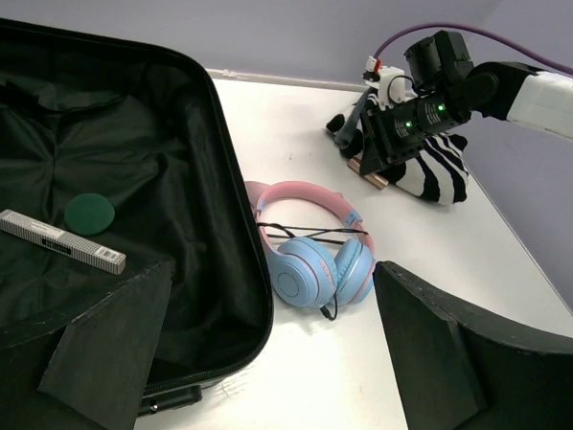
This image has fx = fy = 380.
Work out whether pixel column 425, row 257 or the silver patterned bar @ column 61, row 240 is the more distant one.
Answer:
pixel column 425, row 257
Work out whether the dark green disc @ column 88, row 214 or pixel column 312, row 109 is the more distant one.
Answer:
pixel column 312, row 109
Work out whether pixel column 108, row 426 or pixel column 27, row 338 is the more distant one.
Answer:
pixel column 108, row 426
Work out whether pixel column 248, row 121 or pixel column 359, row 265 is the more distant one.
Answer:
pixel column 248, row 121
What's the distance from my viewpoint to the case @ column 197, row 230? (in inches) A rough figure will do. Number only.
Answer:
17
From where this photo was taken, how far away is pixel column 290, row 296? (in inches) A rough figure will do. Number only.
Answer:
18
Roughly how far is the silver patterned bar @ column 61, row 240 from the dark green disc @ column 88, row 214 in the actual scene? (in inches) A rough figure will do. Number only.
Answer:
2
